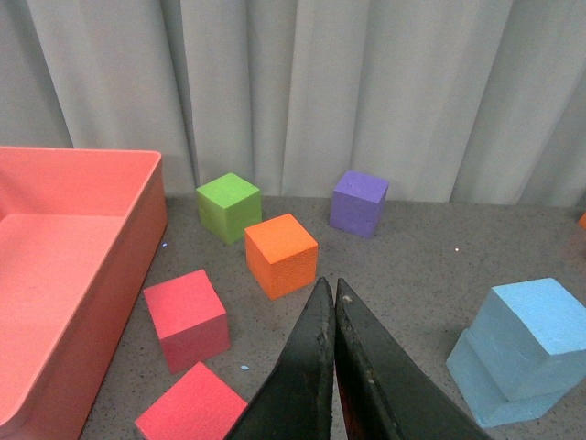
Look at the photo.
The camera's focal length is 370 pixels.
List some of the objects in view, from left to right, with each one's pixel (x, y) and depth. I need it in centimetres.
1. pink plastic bin: [81, 230], 48.7 cm
2. red cube: [189, 319], 31.2 cm
3. red cube: [200, 405], 25.3 cm
4. green cube: [228, 204], 44.6 cm
5. orange cube: [281, 255], 38.0 cm
6. purple cube: [358, 199], 47.2 cm
7. gray curtain: [467, 101], 47.6 cm
8. light blue cube: [525, 347], 24.9 cm

